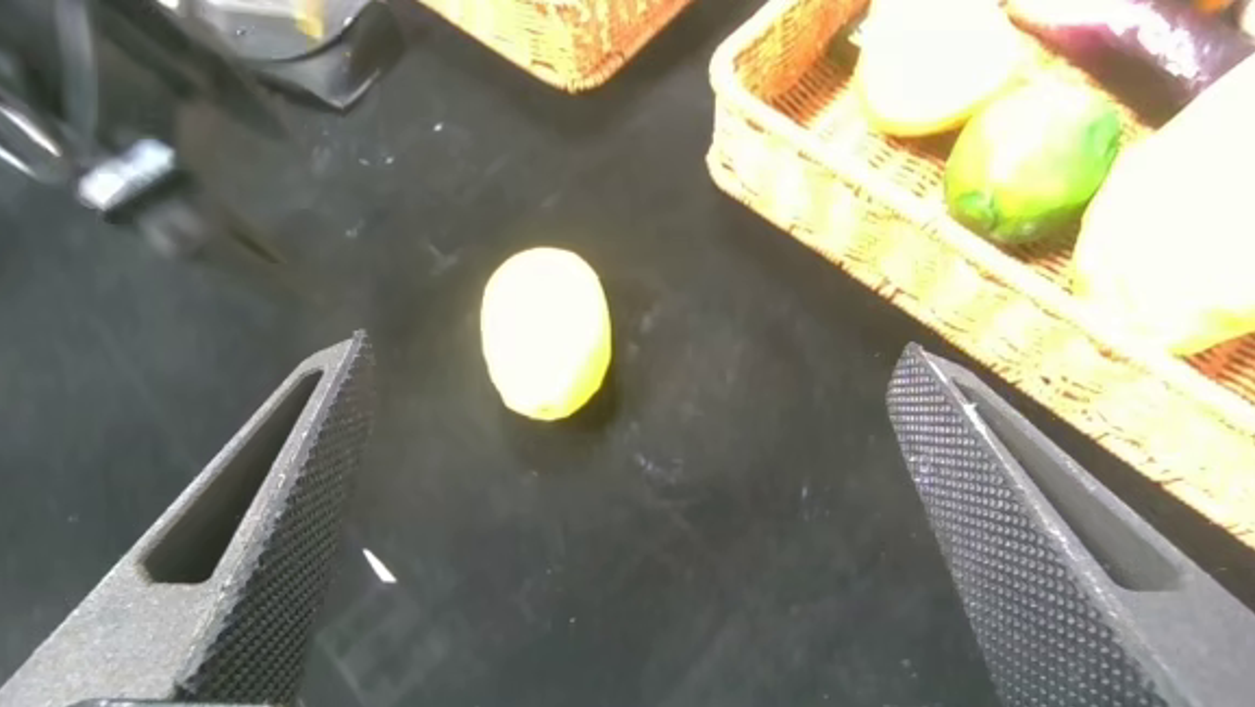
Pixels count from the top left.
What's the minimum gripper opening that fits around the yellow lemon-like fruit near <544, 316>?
0.059 metres
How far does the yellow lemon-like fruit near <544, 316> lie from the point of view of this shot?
0.323 metres
